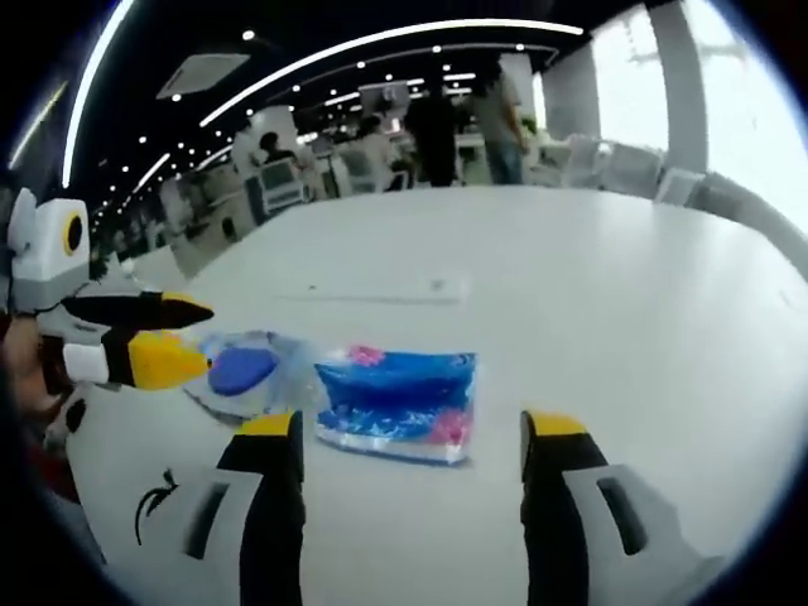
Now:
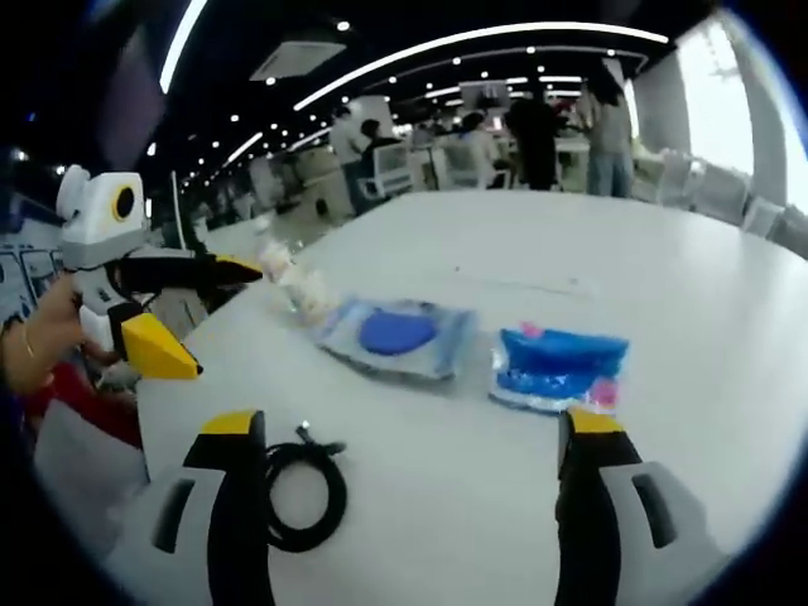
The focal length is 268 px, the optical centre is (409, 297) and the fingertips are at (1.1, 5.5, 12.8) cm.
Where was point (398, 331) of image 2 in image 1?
[239, 368]
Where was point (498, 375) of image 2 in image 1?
[318, 415]
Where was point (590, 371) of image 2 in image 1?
[432, 401]
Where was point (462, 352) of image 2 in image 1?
[289, 390]
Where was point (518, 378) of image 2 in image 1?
[346, 414]
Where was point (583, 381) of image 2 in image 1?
[423, 414]
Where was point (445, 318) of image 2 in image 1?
[282, 350]
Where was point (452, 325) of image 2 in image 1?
[285, 358]
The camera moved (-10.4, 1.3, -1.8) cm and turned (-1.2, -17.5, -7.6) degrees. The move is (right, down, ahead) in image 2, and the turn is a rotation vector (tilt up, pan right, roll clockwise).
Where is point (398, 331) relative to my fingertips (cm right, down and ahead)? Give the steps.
Match in image 1: (239, 368)
Lens distortion: too large to triangulate
Depth ≈ 32.3 cm
Right of the camera = (x - centre x) * depth / focal length = (398 - 409) * 32.3 / 268 = -1.3 cm
Down from the camera = (y - centre y) * depth / focal length = (331 - 297) * 32.3 / 268 = 4.1 cm
Offset = (right, down, depth) - fingertips = (-1.3, 4.1, 32.3) - (1.1, 5.5, 12.8) = (-2.4, -1.4, 19.5) cm
If I closed now, would that point be between the fingertips? no
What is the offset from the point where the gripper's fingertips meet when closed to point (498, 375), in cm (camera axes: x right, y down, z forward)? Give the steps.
Match in image 1: (318, 415)
Lens distortion: too large to triangulate
Depth ≈ 23.2 cm
Right of the camera ≈ 8.2 cm
Down from the camera ≈ 7.2 cm
Offset = (right, down, depth) - fingertips = (8.2, 7.2, 23.2) - (1.1, 5.5, 12.8) = (7.1, 1.7, 10.4) cm
If I closed now, would that point be between the fingertips? no
